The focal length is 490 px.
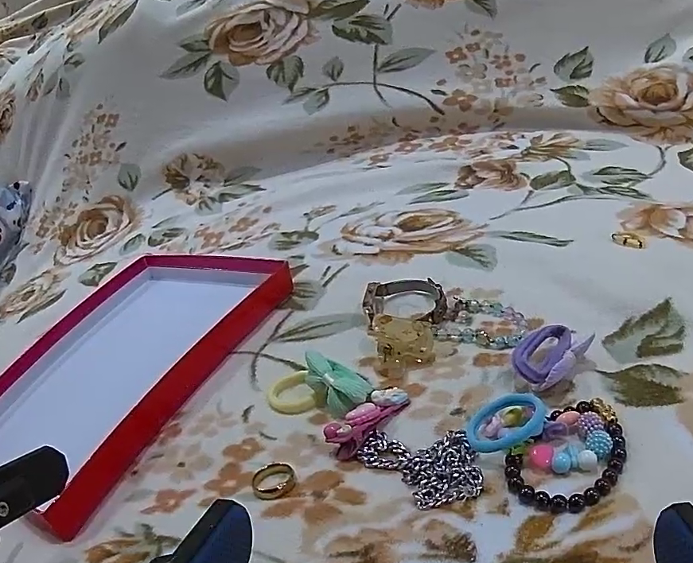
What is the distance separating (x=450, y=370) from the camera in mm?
287

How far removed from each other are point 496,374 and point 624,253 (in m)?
0.18

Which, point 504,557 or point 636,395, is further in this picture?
point 636,395

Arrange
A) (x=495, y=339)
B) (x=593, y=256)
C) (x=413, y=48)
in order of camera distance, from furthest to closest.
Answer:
(x=413, y=48) > (x=593, y=256) > (x=495, y=339)

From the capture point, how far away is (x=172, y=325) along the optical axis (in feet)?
1.42

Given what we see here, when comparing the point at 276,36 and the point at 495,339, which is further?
the point at 276,36

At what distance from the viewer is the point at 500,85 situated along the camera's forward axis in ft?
2.04

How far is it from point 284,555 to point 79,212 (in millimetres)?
759

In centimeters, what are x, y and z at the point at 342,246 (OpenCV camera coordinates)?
(-0.4, -3.4, 48.0)

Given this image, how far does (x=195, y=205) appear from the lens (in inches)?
28.12

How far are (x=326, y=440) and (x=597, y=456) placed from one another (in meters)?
0.14

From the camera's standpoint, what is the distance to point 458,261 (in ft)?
1.30

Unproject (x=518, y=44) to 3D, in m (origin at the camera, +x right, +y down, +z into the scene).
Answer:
(0.221, -0.346, 0.608)

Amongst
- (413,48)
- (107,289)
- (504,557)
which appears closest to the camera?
(504,557)

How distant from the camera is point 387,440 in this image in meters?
0.25

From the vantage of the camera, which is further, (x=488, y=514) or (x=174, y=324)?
(x=174, y=324)

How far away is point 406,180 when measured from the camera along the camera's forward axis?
589 millimetres

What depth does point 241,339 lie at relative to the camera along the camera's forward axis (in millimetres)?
382

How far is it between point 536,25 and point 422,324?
53.6cm

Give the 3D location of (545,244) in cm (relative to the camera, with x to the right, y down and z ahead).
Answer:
(16.3, -3.4, 38.3)

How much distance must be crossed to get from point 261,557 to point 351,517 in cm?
4.5

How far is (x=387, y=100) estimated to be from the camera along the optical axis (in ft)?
2.16

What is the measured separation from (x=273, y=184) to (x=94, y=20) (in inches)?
20.34
